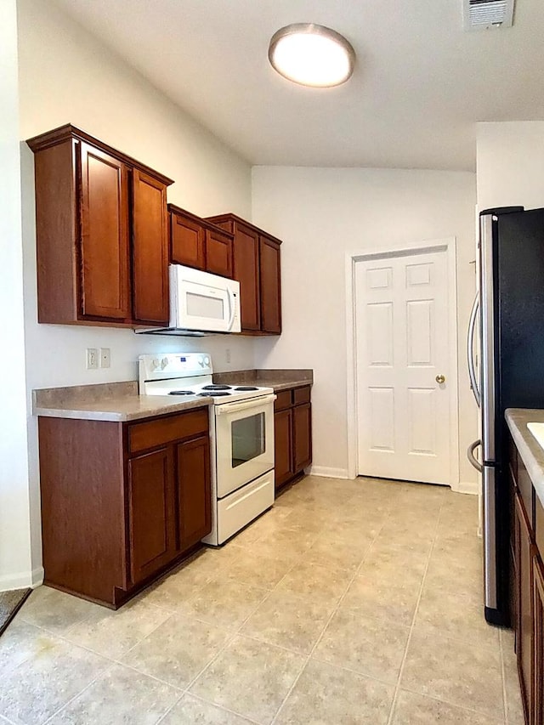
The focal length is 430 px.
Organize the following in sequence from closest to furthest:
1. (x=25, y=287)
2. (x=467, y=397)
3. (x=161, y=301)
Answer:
1. (x=25, y=287)
2. (x=161, y=301)
3. (x=467, y=397)

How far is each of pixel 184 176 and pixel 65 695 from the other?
120 inches

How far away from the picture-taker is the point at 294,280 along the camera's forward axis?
159 inches

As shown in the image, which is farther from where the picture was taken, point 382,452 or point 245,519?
point 382,452

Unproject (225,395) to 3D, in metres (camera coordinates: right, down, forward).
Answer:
(-0.28, 0.20, 2.62)

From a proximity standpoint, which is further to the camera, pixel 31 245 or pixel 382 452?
pixel 382 452

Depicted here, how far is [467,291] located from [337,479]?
1.91m

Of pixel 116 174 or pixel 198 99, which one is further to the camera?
pixel 198 99

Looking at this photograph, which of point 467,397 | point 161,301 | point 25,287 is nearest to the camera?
point 25,287

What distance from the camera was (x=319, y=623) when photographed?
1.81m

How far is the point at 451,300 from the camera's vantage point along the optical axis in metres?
3.42

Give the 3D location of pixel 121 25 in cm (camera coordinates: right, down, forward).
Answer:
(-81, -180, 231)

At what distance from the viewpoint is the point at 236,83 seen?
258 centimetres

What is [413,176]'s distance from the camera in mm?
3523

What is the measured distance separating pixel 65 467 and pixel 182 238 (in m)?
1.54

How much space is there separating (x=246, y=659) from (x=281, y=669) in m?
0.14

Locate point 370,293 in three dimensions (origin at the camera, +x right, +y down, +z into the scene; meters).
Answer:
(0.86, -0.60, 3.78)

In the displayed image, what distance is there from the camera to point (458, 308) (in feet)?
11.1

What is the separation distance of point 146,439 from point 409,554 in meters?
1.57

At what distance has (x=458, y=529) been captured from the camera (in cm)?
271

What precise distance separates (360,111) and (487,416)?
1939mm

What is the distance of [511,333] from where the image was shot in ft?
5.51

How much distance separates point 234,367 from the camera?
3.87 meters
